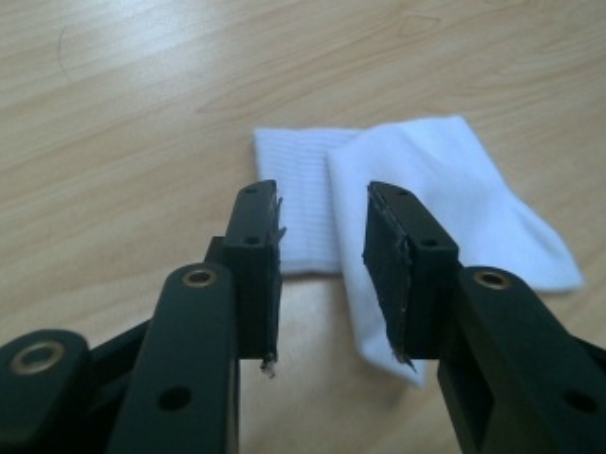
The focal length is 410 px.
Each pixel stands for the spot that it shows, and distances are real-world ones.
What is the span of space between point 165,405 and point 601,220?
209mm

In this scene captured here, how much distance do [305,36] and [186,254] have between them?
14.2cm

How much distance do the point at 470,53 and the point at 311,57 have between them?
0.301 ft

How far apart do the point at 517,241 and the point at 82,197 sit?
0.183m

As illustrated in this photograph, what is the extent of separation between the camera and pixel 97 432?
0.059 metres

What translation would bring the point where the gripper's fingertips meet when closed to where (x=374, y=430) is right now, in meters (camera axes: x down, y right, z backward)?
(0.064, 0.017, -0.030)

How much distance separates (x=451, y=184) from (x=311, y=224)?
0.063 m

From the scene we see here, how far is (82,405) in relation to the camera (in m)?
0.058

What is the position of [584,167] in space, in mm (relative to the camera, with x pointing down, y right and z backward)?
(-29, 139, -204)

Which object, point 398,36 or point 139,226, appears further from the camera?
point 398,36

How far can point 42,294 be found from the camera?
0.499ft

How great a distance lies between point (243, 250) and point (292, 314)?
0.082 metres

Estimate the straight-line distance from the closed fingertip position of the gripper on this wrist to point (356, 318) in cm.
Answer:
4.9

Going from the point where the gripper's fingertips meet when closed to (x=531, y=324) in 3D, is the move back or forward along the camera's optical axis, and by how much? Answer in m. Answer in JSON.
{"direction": "back", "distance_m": 0.047}

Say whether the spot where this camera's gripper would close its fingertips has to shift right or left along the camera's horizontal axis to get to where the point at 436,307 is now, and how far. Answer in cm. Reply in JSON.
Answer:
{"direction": "right", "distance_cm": 1.9}

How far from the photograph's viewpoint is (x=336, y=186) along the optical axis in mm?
173

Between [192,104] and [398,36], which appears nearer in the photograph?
[192,104]

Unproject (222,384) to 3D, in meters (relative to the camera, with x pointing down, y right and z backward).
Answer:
(0.021, -0.011, -0.054)

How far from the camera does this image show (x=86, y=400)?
0.059 m

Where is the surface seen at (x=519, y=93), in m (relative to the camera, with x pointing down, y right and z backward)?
(-0.072, 0.117, -0.223)

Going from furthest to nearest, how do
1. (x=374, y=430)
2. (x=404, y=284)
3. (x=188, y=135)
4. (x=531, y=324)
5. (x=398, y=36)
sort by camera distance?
(x=398, y=36) > (x=188, y=135) > (x=374, y=430) > (x=404, y=284) > (x=531, y=324)

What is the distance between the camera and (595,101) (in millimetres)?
226

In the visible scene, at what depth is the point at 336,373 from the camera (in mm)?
150

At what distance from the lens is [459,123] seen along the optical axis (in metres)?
0.196

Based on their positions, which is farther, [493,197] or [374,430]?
[493,197]

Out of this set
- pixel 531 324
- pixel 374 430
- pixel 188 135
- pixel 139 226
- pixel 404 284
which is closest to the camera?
pixel 531 324

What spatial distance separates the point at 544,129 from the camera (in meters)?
0.212
